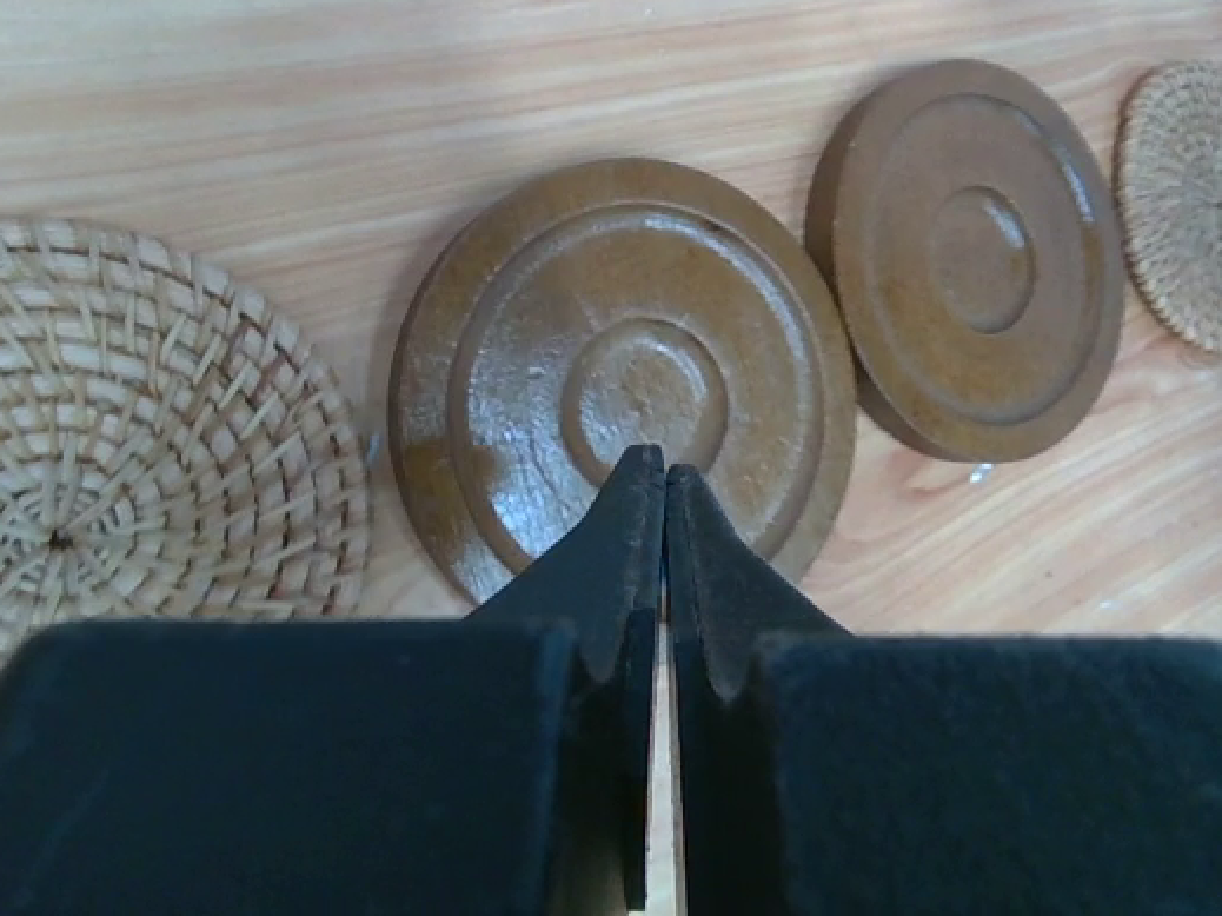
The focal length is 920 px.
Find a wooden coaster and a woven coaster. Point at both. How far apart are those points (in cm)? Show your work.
Wooden coaster: pixel (622, 304), depth ≈ 20.0 cm
Woven coaster: pixel (1209, 184), depth ≈ 30.5 cm
Offset in the image plane ≈ 19.7 cm
Depth offset = 30.5 − 20.0 = 10.5 cm
Distance = √(offset in the image plane² + depth offset²) = √(19.7² + 10.5²) = 22.3 cm
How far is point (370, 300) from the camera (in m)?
0.184
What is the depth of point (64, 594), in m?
0.154
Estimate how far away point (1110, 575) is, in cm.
28.0
